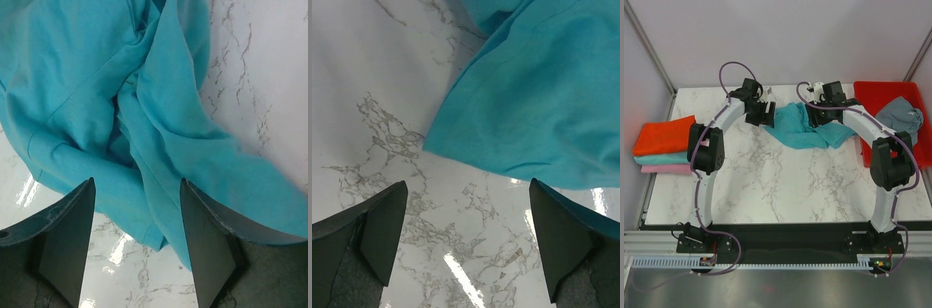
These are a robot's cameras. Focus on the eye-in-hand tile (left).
Along the approach axis only, how far from the fingertips to the turquoise shirt at (95, 92)? Round it.
Answer:
8 cm.
So is the turquoise shirt at (95, 92) left of the fingers, or right of them?
Answer:
Left.
